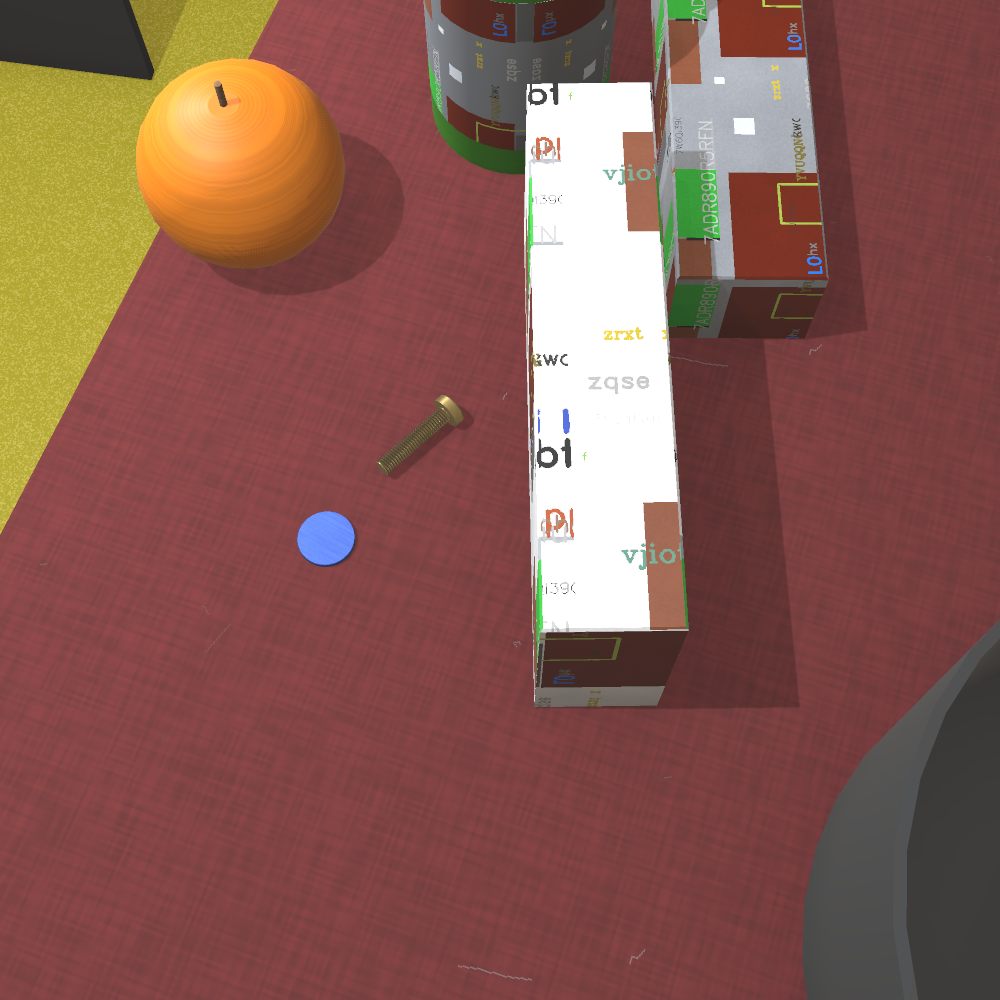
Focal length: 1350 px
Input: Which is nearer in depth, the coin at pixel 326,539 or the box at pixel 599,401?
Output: the box
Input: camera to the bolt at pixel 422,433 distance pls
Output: 18.3 inches
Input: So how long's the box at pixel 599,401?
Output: 7.7 inches
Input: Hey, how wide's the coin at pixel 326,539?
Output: 0.8 inches
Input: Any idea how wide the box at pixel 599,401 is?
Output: 1.6 inches
